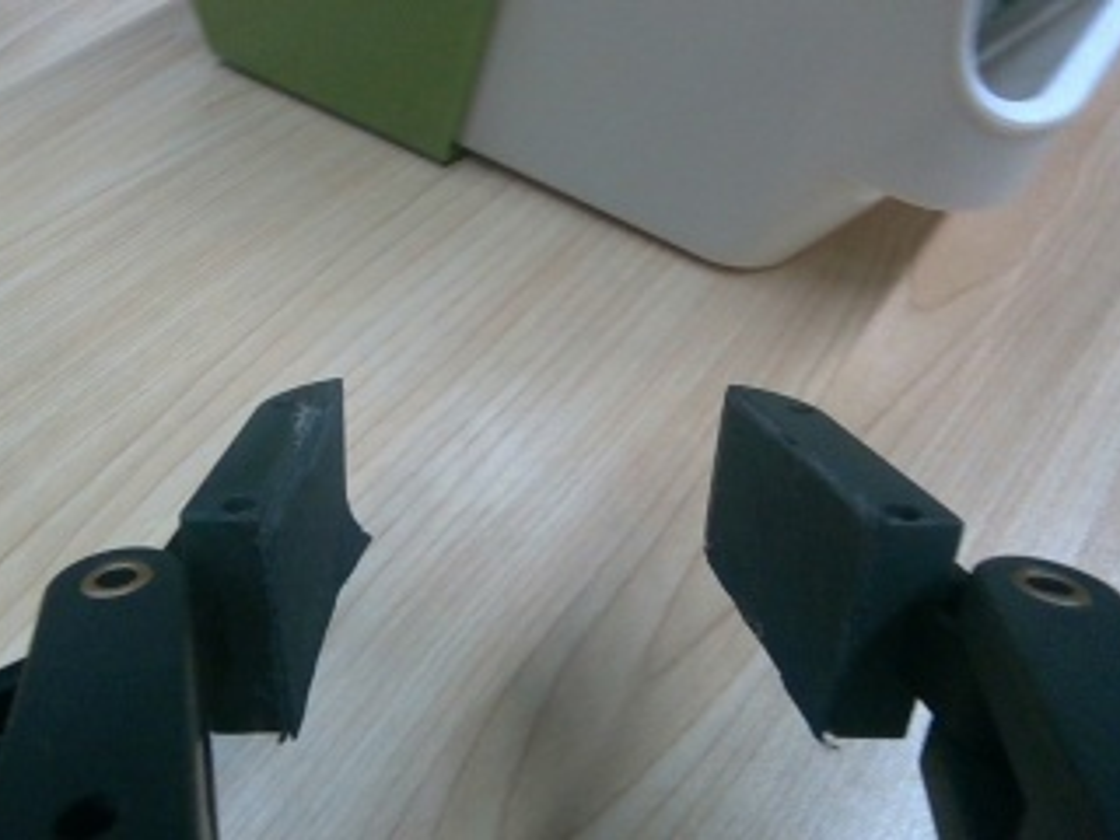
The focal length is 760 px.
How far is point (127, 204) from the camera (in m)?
0.233
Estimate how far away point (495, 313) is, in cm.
18.7
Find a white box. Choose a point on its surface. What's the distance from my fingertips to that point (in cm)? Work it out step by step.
Where the fingertips would meet: at (530, 463), depth ≈ 11.2 cm
White box: at (754, 120), depth ≈ 15.2 cm
Ahead = object depth − fingertip depth = 15.2 − 11.2 = 4.0 cm
Right of the fingertips ≈ 4.9 cm
Down from the fingertips ≈ -6.7 cm
Total distance = √(ahead² + right² + down²) = √(4.0² + 4.9² + (-6.7)²) = 9.2 cm
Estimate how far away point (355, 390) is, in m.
0.178
